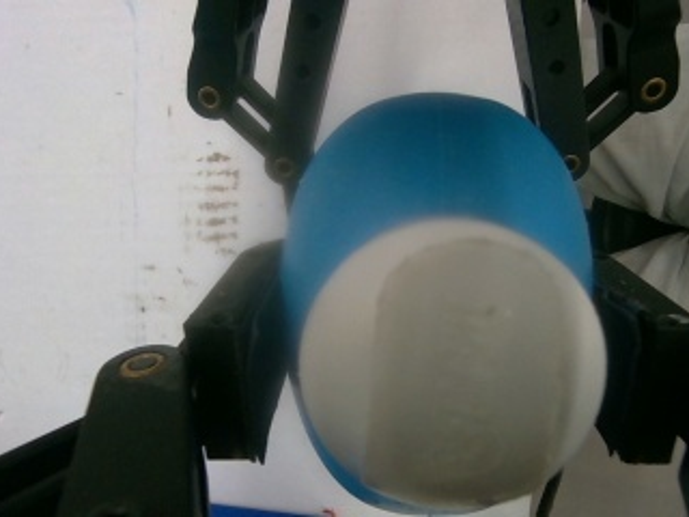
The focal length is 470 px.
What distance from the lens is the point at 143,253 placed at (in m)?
0.35

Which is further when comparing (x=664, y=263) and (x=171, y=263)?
(x=664, y=263)

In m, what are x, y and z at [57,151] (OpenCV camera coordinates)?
(-0.208, -0.077, 0.352)

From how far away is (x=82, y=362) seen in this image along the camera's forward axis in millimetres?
366

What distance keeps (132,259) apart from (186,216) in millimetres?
53

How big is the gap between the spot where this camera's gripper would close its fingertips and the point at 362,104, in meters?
0.23

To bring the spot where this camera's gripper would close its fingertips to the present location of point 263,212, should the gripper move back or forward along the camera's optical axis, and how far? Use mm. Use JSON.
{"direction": "forward", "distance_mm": 221}

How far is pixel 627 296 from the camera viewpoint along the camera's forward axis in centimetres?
7.7

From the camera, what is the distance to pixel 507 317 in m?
0.06

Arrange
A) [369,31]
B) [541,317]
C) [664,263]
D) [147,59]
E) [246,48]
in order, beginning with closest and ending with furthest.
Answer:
1. [541,317]
2. [246,48]
3. [369,31]
4. [147,59]
5. [664,263]

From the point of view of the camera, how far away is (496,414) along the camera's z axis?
66mm

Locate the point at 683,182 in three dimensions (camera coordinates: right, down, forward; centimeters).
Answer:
(31.8, -7.2, 41.5)

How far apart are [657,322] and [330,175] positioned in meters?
0.06

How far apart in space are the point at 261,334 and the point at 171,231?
29.0 centimetres

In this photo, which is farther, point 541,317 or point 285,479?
point 285,479

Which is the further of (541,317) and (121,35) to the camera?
(121,35)

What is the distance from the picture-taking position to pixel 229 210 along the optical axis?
0.34m

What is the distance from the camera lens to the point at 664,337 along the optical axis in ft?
0.22

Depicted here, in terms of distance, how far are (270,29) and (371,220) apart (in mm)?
297

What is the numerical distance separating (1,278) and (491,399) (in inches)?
16.29

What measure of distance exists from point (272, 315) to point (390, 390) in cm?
2.8

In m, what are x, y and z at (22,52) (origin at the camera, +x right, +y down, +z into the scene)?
(-0.230, -0.147, 0.348)

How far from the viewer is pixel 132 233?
35.0 cm

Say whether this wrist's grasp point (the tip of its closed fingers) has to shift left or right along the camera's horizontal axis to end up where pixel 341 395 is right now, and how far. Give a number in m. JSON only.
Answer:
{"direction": "left", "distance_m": 0.018}

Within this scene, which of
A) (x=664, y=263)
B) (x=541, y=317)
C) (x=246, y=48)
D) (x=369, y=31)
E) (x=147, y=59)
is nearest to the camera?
(x=541, y=317)

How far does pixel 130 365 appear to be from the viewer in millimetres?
75

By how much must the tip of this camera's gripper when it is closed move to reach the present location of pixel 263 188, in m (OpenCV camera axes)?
(-0.073, -0.056, 0.219)
